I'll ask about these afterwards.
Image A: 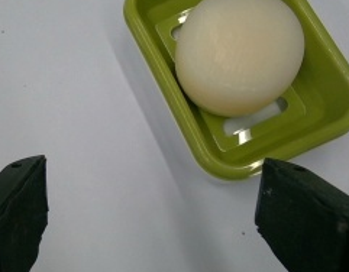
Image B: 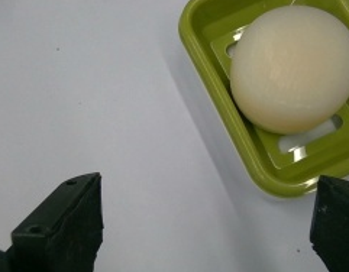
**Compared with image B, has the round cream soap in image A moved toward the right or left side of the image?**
left

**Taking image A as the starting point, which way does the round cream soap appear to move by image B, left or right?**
right

